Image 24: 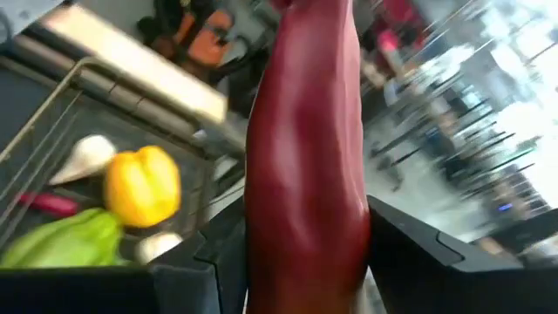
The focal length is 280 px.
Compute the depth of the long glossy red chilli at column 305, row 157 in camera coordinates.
8.1 cm

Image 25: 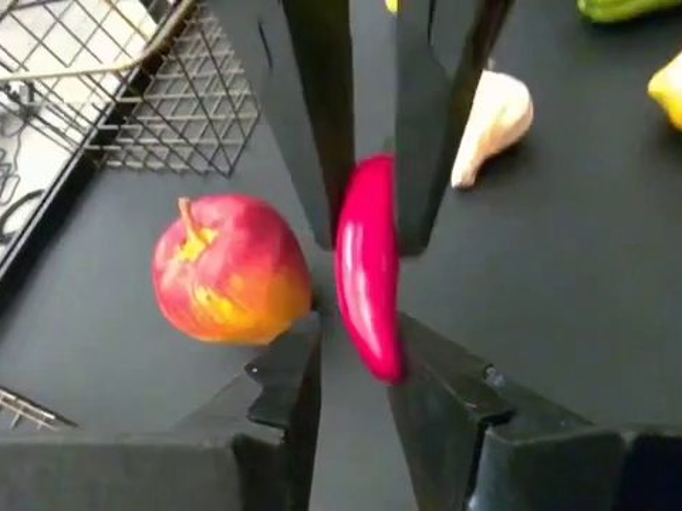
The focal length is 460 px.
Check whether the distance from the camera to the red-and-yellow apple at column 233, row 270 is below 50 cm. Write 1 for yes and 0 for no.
1

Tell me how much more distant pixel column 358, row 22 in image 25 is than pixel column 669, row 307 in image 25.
18.4 cm

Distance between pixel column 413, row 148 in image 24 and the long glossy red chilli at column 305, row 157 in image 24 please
478.7 cm

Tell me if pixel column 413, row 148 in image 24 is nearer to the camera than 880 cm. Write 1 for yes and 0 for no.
1

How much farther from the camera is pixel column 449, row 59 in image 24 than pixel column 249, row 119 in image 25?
345.5 cm

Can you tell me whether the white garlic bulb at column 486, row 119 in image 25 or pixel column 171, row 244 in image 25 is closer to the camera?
Pixel column 171, row 244 in image 25

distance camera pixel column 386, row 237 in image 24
8.0 cm

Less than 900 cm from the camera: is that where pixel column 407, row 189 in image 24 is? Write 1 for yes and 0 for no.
1

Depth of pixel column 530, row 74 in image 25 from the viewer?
31.4 cm

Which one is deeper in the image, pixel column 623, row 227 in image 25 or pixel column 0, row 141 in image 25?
Pixel column 0, row 141 in image 25

